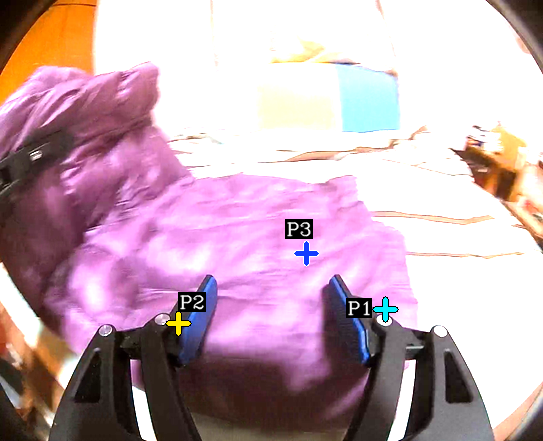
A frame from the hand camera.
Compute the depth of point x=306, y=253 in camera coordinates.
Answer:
149 mm
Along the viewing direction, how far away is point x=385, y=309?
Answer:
102 mm
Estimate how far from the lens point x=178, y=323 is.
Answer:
71 mm
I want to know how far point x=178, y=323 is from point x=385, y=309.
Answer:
108 mm
